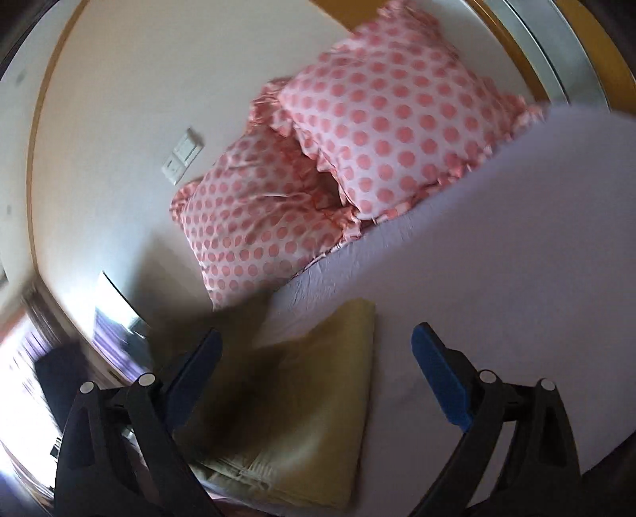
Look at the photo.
what depth is the point at (185, 391) at
Use inches. 3
what depth is the point at (146, 239) at
Use inches. 32
what depth is the point at (216, 133) at
Use inches. 23
what depth is the point at (188, 360) at
Use inches. 3
what depth is the point at (373, 419) at
Use inches. 6
what depth is the point at (128, 185) at
Use inches. 27
Estimate how far the point at (185, 391) lies from the point at (216, 133) in the physical scene. Use inches. 27
